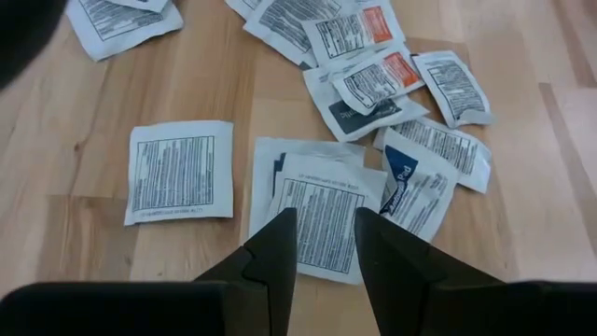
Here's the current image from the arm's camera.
1. Of the white packet near (x=321, y=215) and the point at (x=555, y=127), is the latter farther from the camera?
Yes.
2. which one closer to camera, the point at (x=381, y=35) or the point at (x=318, y=306)?
The point at (x=318, y=306).
3. Need depth of the point at (x=380, y=117) from the camera.
15.8 centimetres from the camera.
4. Quick check: how far is the point at (x=468, y=262) from the white packet near (x=321, y=215)?
roughly 7.4 centimetres
